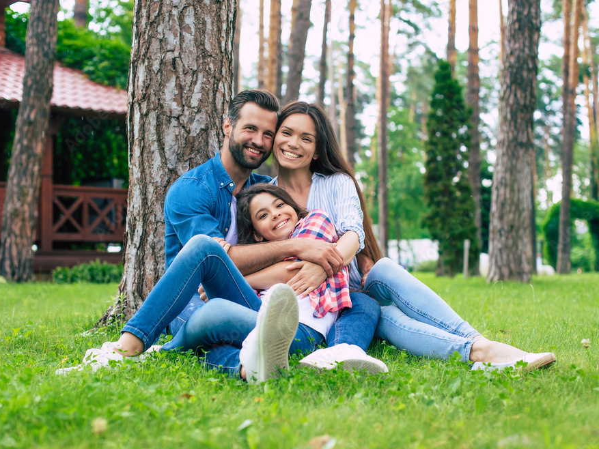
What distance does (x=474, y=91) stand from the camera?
56.5 ft

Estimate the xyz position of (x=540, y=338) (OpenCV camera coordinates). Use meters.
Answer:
(1.58, 0.75, 3.56)

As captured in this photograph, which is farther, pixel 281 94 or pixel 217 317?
pixel 281 94

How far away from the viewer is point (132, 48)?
13.4 ft

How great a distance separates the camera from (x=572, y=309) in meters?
5.04

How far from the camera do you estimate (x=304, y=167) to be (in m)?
3.68

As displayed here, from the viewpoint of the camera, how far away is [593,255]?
27611 millimetres

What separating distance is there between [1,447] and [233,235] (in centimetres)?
200

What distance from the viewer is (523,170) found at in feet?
29.3

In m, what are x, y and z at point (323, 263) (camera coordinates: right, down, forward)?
(0.13, 0.22, 2.99)

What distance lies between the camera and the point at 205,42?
4002 mm

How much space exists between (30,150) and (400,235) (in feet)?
68.0

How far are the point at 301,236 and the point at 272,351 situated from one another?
3.20ft

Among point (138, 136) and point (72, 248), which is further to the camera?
point (72, 248)

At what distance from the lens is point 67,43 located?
45.1 ft

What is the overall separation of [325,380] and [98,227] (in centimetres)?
1055

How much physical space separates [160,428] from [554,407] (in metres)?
1.44

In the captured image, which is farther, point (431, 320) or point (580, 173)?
point (580, 173)

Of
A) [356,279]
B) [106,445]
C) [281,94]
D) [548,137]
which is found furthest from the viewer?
[548,137]

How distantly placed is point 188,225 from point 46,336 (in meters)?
1.51

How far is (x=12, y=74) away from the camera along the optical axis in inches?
456

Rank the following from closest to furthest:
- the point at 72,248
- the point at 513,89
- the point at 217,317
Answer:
the point at 217,317
the point at 513,89
the point at 72,248

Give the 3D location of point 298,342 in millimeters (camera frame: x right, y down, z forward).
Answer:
(-8, 636, 2886)
